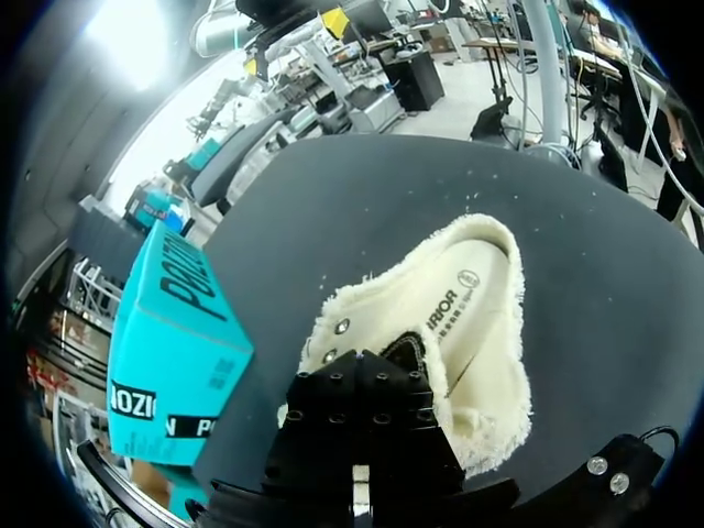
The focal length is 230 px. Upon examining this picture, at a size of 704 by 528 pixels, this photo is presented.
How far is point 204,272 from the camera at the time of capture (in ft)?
1.174

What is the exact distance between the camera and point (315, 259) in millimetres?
276

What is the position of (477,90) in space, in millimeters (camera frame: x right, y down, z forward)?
(1181, -1783, 1558)

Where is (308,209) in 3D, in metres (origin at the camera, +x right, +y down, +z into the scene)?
(-0.075, -0.092, 0.336)

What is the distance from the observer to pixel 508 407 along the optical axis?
0.087m

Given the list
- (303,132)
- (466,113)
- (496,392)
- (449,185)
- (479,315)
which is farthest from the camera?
(303,132)

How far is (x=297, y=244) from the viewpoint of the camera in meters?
0.307

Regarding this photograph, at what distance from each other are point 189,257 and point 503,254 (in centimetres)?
47.3

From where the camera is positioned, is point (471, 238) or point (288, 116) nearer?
point (471, 238)

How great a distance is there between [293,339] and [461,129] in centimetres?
179.5

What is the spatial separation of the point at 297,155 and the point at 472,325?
0.514 metres

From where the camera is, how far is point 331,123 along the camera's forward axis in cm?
188.4

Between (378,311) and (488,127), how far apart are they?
3.512 feet

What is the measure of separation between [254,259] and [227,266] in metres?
0.088

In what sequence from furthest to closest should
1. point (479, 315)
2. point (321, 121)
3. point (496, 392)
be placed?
point (321, 121) → point (479, 315) → point (496, 392)

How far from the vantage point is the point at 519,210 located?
0.181 metres

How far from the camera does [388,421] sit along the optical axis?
6.5 centimetres

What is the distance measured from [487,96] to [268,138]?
1.974 metres

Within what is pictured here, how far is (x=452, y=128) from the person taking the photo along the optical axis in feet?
4.646

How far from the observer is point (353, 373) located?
89 millimetres

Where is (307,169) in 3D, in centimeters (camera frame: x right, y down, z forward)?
(-9.9, -19.5, 41.4)

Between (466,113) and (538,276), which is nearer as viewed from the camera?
(538,276)

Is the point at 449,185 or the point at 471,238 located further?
the point at 449,185
